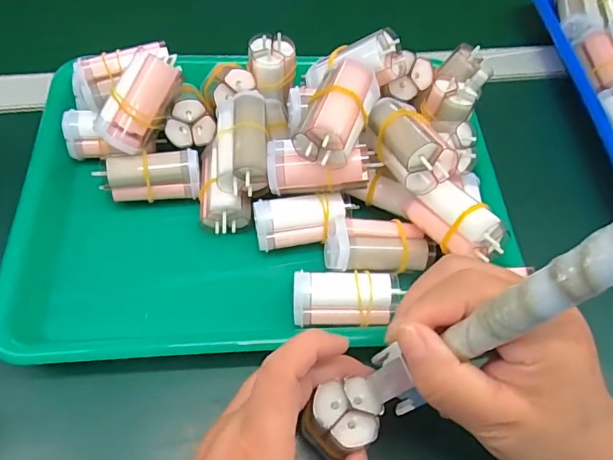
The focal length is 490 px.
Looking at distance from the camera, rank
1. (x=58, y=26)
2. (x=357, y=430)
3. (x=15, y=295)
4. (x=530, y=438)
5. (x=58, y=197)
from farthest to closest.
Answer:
(x=58, y=26) → (x=58, y=197) → (x=15, y=295) → (x=357, y=430) → (x=530, y=438)

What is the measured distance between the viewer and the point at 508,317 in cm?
18.2

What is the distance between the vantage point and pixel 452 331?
20.9 centimetres

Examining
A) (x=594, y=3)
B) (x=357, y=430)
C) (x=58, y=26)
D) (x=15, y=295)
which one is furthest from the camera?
(x=58, y=26)

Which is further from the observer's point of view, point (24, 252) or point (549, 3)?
point (549, 3)

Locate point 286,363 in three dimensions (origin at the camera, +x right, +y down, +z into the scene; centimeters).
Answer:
(-0.9, 5.9, 21.8)

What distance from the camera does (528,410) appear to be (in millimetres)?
200

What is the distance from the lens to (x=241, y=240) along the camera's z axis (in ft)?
1.176

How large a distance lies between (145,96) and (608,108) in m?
0.365

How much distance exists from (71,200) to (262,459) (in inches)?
9.01

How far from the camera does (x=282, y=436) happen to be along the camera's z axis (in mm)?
207

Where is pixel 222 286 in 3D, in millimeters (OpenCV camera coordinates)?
(-60, 40, 349)

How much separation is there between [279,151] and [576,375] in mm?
204

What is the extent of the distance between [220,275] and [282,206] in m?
0.069

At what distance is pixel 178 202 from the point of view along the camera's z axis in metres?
0.362

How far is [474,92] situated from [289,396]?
0.259 meters

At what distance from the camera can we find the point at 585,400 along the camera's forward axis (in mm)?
202

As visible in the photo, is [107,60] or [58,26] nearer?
[107,60]

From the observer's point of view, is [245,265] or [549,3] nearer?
[245,265]

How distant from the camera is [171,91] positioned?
1.101 ft

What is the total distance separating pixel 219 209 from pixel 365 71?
0.428ft

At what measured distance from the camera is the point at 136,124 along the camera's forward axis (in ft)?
1.075

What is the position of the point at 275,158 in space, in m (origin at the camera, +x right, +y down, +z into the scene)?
(-0.020, -0.046, 0.312)
